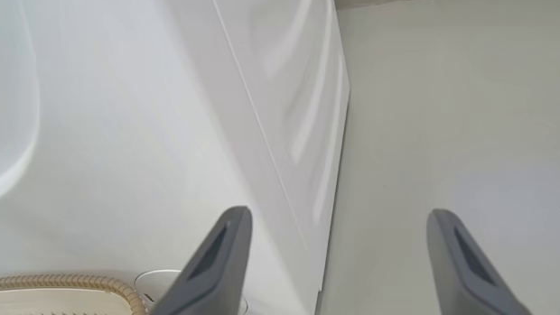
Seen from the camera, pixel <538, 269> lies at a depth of 430 millimetres.
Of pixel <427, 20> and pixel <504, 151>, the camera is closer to pixel <504, 151>.
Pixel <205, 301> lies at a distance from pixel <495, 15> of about 876 millimetres.
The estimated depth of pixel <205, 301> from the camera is 83 millimetres.
